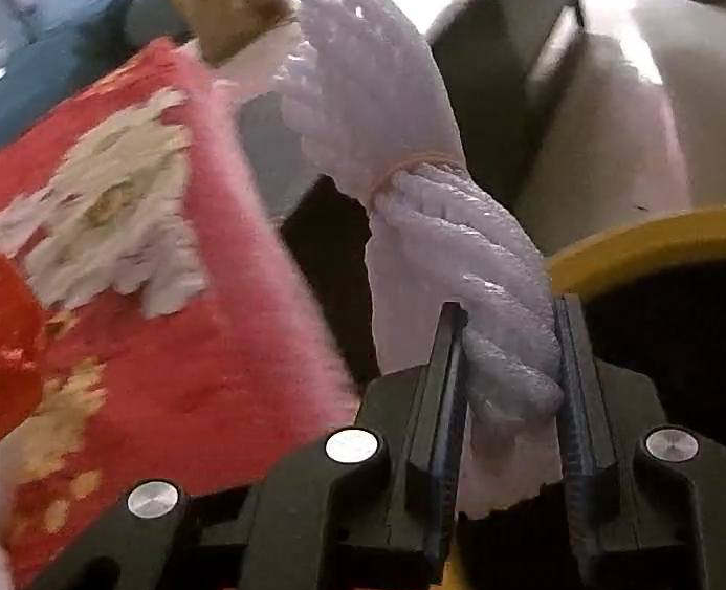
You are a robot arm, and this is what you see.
So which is further, pixel (42, 144) or pixel (240, 393)? Reply in plain English.
=> Pixel (42, 144) sits farther back.
So which is further, pixel (293, 315) or pixel (64, 250)? Reply in plain English.
=> Pixel (64, 250) sits farther back.
So which is further, pixel (317, 184) or pixel (234, 475)? Reply in plain English.
=> Pixel (317, 184) sits farther back.
Give me the range from the camera to pixel (634, 84). A rough figure will do. Reply in plain English.
=> 126cm from the camera.
how far apart pixel (64, 250) and pixel (42, 144)
A rough figure will do. Reply in plain English.
=> Somewhere around 31cm.
Give me the direct distance from pixel (234, 475) to pixel (240, 393). A rough figure will do. Reply in plain English.
=> The distance is about 4cm.
